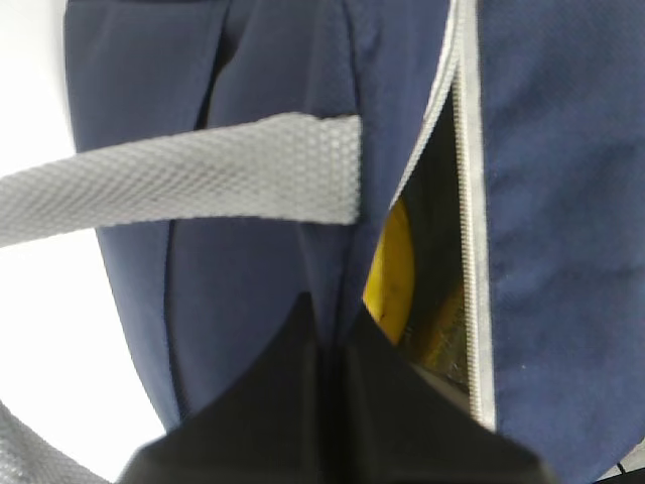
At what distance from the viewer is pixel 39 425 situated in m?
0.309

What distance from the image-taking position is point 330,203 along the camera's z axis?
0.331ft

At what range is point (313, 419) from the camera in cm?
6.6

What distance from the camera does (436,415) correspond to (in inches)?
2.72

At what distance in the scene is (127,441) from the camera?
328mm

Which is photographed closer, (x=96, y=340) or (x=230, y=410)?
(x=230, y=410)

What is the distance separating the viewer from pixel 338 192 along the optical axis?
10.0 cm

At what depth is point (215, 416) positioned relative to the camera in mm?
66

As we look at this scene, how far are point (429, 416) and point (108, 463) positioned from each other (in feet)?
1.077

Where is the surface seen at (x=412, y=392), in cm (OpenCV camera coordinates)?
(1.4, 2.6, 7.6)

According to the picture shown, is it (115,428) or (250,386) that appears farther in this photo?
(115,428)

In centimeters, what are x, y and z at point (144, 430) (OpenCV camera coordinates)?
(-11.7, 13.5, 33.0)

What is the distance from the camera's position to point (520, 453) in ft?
0.195

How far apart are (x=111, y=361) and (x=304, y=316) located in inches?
10.09

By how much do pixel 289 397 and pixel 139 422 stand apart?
29.9cm

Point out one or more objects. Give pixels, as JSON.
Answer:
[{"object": "grey webbing handle", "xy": [202, 182]}]

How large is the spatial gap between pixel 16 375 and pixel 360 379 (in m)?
0.296
